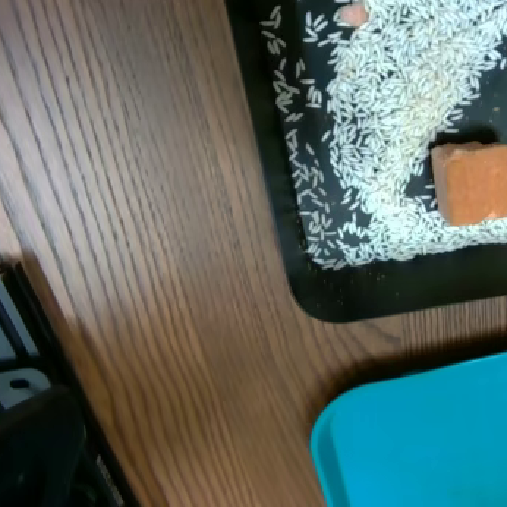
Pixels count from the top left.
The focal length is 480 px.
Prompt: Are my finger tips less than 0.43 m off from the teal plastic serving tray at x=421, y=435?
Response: Yes

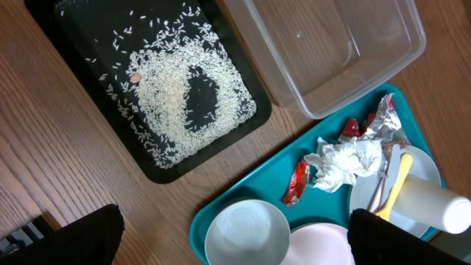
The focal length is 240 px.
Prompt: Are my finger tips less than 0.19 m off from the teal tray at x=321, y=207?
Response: No

